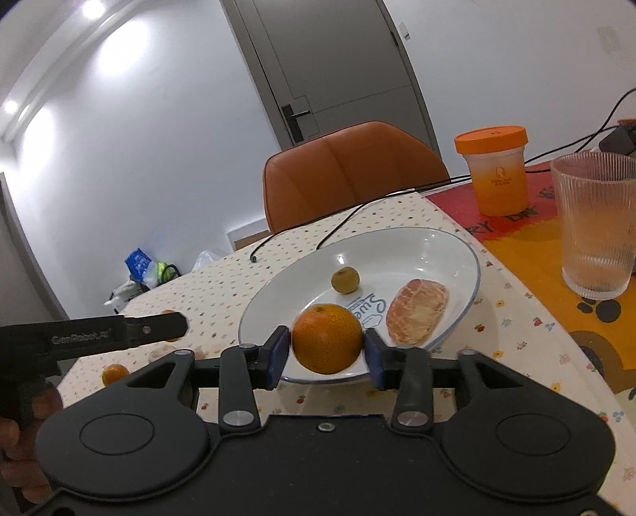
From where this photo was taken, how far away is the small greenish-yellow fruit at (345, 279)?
The depth is 1 foot.
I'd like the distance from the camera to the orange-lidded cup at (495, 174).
Estimated at 1 foot.
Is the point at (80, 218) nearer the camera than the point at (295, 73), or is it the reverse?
The point at (295, 73).
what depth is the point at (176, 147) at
Roughly 5 feet from the viewpoint.
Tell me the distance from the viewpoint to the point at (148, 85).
About 5 feet.
